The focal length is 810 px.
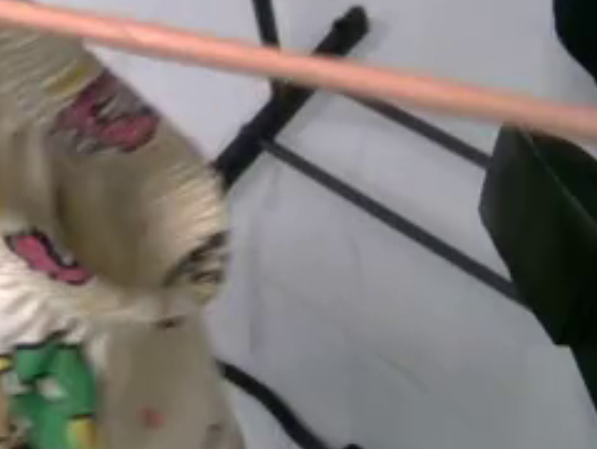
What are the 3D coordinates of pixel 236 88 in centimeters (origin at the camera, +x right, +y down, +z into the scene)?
(-10.1, -21.6, 127.1)

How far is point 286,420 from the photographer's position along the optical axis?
104.0cm

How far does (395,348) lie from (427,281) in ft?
0.33

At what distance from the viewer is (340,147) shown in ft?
3.95

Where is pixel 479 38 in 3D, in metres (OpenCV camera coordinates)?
(0.263, -0.280, 1.263)

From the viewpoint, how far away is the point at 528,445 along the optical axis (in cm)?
101.3

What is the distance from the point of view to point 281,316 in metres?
1.10

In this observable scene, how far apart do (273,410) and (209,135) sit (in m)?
0.43

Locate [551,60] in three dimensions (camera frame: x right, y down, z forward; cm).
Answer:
(35.4, -23.8, 123.4)

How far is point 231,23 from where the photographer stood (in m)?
1.32

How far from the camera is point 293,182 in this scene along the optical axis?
46.54 inches

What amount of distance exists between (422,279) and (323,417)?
0.731 feet

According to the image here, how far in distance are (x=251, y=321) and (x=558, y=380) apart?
37.4 cm

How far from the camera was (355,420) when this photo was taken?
3.408 feet

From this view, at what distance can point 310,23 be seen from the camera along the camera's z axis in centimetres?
130.9

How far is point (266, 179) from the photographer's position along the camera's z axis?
1188 millimetres
